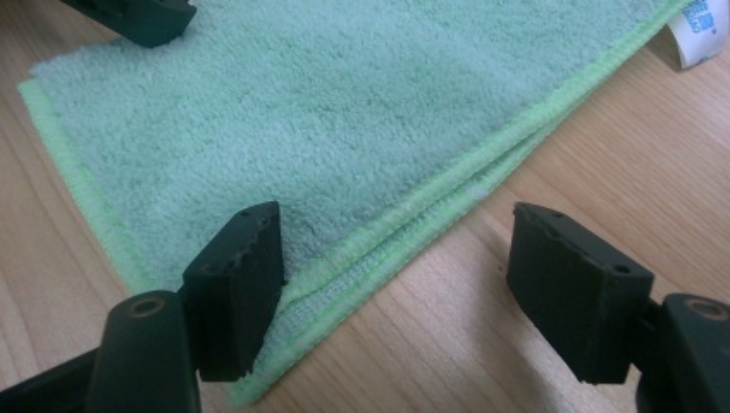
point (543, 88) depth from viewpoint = 12 cm
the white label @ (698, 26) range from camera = 13 cm
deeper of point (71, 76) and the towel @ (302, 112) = point (71, 76)
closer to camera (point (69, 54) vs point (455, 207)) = point (455, 207)
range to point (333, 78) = 11 cm
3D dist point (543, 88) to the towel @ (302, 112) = 8 cm
